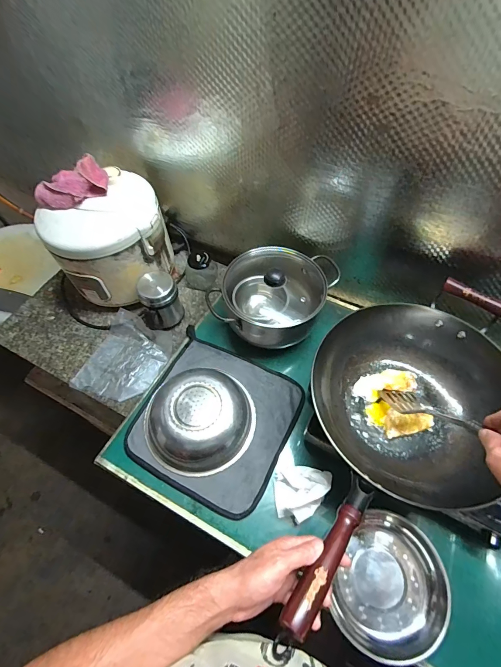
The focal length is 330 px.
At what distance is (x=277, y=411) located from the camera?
2.241ft

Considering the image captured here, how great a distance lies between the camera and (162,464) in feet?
2.048

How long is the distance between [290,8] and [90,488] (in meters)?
1.573

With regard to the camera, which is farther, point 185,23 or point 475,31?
point 185,23

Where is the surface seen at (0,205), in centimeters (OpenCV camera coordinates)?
(-111.7, -57.0, 148.2)

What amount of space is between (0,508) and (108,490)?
1.415 ft

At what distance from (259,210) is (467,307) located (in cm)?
50.8

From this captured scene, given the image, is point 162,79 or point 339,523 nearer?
point 339,523

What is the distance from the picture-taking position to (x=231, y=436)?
2.030 feet

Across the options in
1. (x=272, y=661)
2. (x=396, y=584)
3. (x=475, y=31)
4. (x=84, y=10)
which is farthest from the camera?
(x=84, y=10)

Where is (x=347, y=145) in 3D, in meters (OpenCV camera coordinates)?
(0.165, -0.319, 0.564)

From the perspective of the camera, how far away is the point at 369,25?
0.437m

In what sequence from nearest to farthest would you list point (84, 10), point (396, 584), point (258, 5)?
1. point (258, 5)
2. point (396, 584)
3. point (84, 10)

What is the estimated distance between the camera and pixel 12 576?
4.072 ft

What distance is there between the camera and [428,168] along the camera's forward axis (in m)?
0.534

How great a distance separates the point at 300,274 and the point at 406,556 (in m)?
0.573

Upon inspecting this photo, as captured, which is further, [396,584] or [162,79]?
[162,79]

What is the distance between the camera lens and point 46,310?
87.3 centimetres

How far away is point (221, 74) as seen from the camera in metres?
0.566

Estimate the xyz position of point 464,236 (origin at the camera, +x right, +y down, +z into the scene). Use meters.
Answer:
(0.381, -0.174, 0.593)

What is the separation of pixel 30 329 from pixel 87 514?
891mm

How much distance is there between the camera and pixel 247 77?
21.80 inches

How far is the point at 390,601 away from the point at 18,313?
101.3cm
